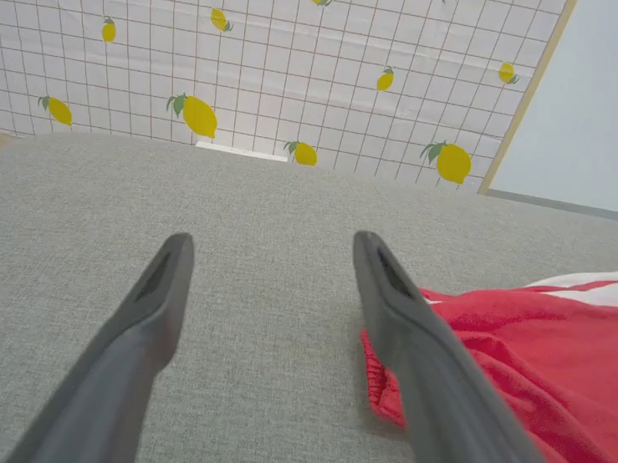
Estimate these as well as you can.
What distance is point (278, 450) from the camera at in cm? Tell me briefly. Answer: Roughly 19.5 cm from the viewpoint.
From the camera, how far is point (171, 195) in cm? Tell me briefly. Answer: About 34.8 cm from the camera.
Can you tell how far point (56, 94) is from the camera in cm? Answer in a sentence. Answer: The depth is 90.1 cm.
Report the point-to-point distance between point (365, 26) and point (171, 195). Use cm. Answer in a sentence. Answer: I'd say 65.6 cm.
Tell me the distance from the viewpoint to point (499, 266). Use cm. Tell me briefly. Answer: 35.3 cm.
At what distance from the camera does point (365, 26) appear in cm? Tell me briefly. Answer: Estimated at 82.7 cm.
